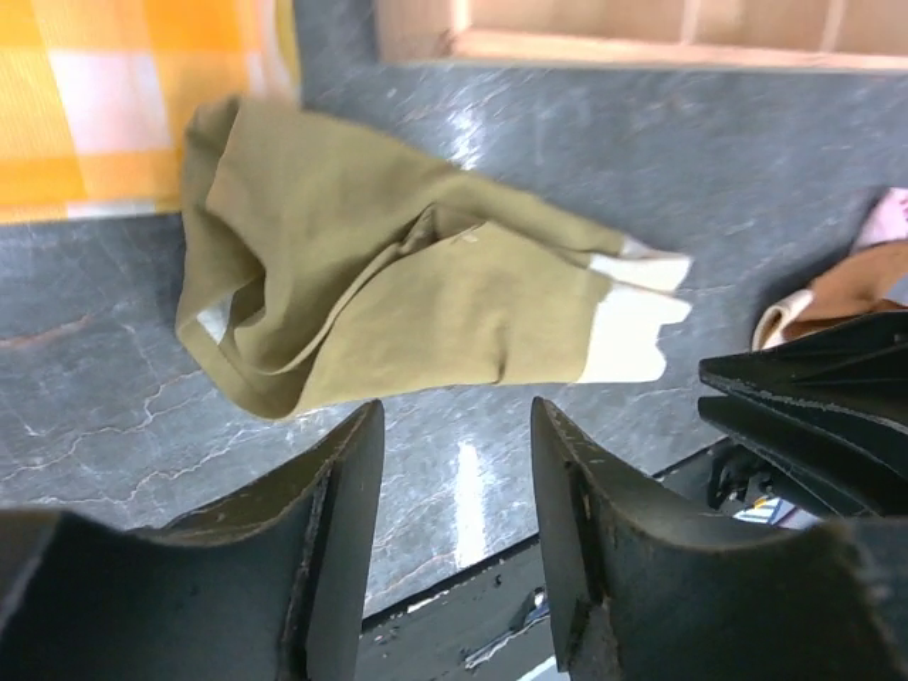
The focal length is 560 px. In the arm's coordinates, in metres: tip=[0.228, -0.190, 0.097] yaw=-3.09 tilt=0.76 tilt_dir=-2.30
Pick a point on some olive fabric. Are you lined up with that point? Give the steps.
Olive fabric: pixel (361, 268)
Going straight down, the gripper lands at: (338, 329)
Error right in the image ≈ 0.013 m
Error up in the image ≈ 0.021 m
Image right, in the arm's axes = (cos(yaw), sin(yaw)) = (cos(-3.09), sin(-3.09)) = (-0.999, -0.052)
Image up, in the arm's axes = (-sin(yaw), cos(yaw)) = (0.052, -0.999)
Move = error right * image right + error up * image up = 0.013 * (-0.999, -0.052) + 0.021 * (0.052, -0.999) = (-0.012, -0.022) m
Goal = tip + move = (0.228, -0.190) + (-0.012, -0.022) = (0.216, -0.212) m
Length of the move = sqrt((-0.012)^2 + (-0.022)^2) = 0.025 m
Lined up (within 0.02 m)? 0.025 >= 0.02, so no
